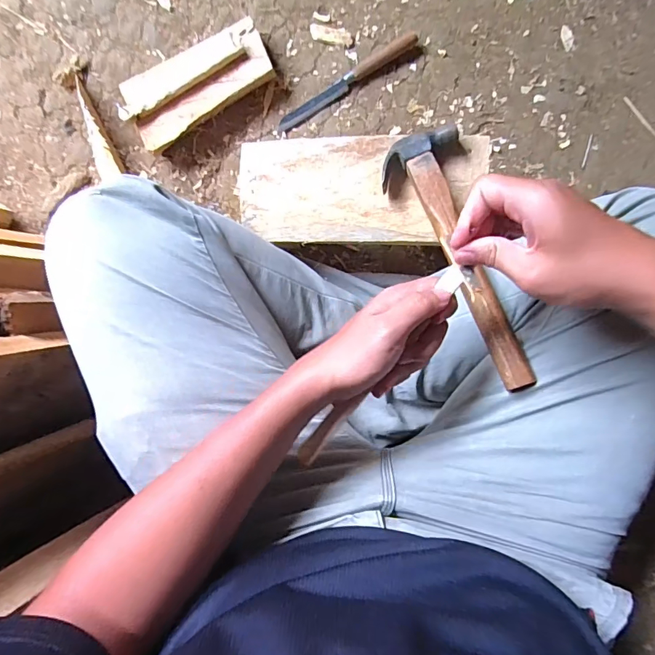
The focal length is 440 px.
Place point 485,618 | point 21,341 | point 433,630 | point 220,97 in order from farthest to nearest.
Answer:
point 220,97 → point 21,341 → point 485,618 → point 433,630

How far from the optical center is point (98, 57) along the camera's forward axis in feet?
1.989

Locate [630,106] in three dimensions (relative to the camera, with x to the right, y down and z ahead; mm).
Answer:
(408, -299, 593)

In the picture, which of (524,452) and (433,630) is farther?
(524,452)

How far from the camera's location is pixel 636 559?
0.634 meters

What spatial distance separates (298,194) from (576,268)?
1.021 ft

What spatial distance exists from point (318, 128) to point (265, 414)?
440 millimetres

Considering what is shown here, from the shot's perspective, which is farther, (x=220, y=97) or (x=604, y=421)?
(x=220, y=97)

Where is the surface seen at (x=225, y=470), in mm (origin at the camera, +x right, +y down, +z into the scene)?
(-74, 104, 319)

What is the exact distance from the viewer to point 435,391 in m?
0.509

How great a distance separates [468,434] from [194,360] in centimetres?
25.9

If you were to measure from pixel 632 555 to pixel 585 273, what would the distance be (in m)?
0.587

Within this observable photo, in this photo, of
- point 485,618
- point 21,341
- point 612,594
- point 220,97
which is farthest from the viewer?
point 220,97

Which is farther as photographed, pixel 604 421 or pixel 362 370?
pixel 604 421

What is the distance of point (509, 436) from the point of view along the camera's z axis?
39.1cm

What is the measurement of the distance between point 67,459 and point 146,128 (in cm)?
42.6

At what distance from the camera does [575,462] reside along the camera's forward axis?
378 mm

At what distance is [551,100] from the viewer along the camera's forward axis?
23.42 inches

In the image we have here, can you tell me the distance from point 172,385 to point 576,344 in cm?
35.7

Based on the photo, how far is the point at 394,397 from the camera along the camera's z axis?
507 mm

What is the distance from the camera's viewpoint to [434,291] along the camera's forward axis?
0.342 meters

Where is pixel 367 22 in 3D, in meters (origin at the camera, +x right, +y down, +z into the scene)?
(0.054, -0.413, 0.596)

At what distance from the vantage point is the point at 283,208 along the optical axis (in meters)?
0.498
